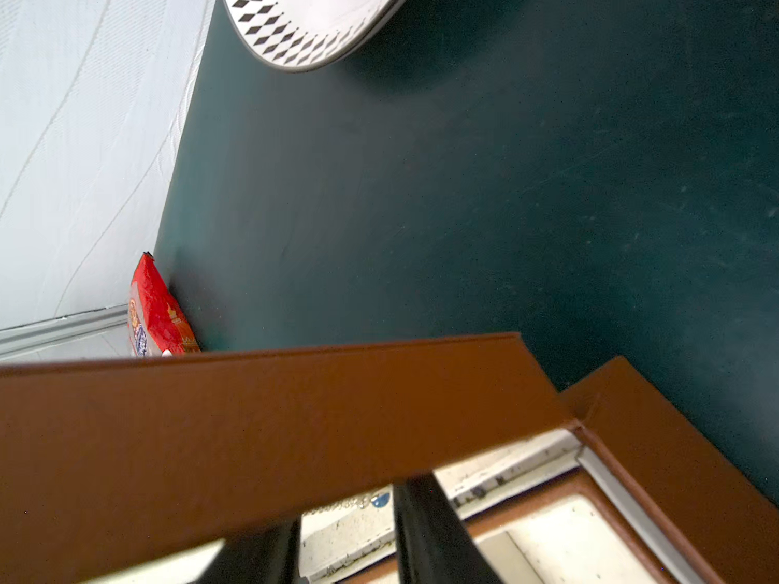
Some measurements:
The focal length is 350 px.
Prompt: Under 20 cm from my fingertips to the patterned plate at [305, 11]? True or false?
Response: False

